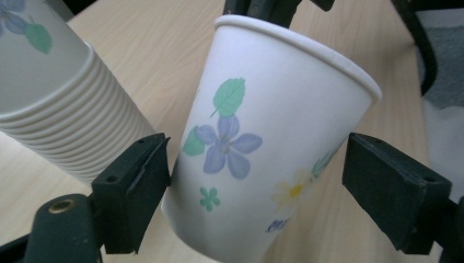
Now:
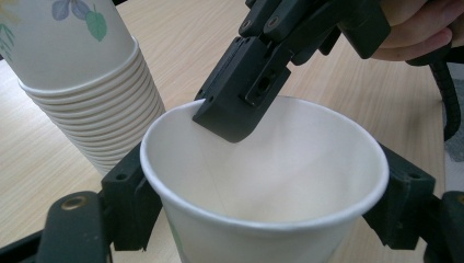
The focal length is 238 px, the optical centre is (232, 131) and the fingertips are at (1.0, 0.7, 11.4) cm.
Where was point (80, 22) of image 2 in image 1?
[19, 37]
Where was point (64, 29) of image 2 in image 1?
[2, 47]
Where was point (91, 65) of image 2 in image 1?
[44, 80]
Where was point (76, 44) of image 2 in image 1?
[20, 61]
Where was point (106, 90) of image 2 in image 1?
[68, 102]
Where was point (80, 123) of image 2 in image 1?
[49, 141]
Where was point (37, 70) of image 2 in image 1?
out of view
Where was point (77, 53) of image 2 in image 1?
[24, 70]
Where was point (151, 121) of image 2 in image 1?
[125, 126]
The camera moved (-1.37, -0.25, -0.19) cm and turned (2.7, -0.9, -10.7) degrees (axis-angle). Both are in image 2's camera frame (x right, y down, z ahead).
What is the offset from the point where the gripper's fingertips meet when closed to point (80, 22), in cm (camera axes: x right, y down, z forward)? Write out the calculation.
Match in image 1: (19, 37)
Lens distortion: small
Corrected for the turn = (19, 37) rotated by (-2.7, 0.9, 10.7) degrees = (49, 15)
Parallax in x = 49 - 80 = -31 px
Pixels from centre = 49 - 232 = -183 px
Depth = (focal length · move right - pixels from centre · move ahead) / parallax = (238 · (-1.37) - (-183) · (-0.19)) / (-31) = (-326.06 - 34.77) / (-31) = -360.83 / (-31) = 11.6 cm
Right of the camera = (x - centre x) · depth / focal length = (80 - 232) · 11.6 / 238 = -7.4 cm
Down from the camera = (y - centre y) · depth / focal length = (22 - 131) · 11.6 / 238 = -5.3 cm
From the fingertips = (right, down, depth) - fingertips = (-7.4, -5.3, 11.6) - (1.0, 0.7, 11.4) = (-8.4, -6.0, 0.2) cm
Is that point where the fingertips would close? no
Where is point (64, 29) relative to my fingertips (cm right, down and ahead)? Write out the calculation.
Match in image 1: (2, 47)
Lens distortion: small
Corrected for the turn = (2, 47) rotated by (-2.7, 0.9, 10.7) degrees = (31, 21)
Parallax in x = 31 - 64 = -33 px
Pixels from centre = 31 - 232 = -201 px
Depth = (focal length · move right - pixels from centre · move ahead) / parallax = (238 · (-1.37) - (-201) · (-0.19)) / (-33) = (-326.06 - 38.19) / (-33) = -364.25 / (-33) = 11.0 cm
Right of the camera ≈ -7.9 cm
Down from the camera ≈ -4.8 cm
From the fingertips = (right, down, depth) - fingertips = (-7.9, -4.8, 11.0) - (1.0, 0.7, 11.4) = (-8.9, -5.5, -0.4) cm
Is that point where the fingertips would close? no
